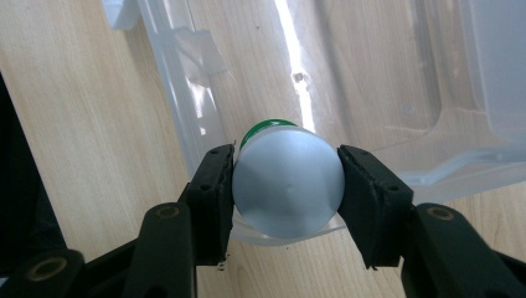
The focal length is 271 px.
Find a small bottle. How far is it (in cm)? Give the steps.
Position in the image: (288, 186)
Edge pixels: (234, 169), (342, 196)
Size in the image = √((342 − 234)² + (196 − 169)²) = 111 px
Physical size ≈ 3.8 cm
Depth = focal length × physical size / size in the image = 271 × 3.8 / 111 = 9.3 cm
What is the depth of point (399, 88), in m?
0.215
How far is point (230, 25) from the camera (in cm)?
20.5
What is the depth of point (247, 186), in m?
0.090
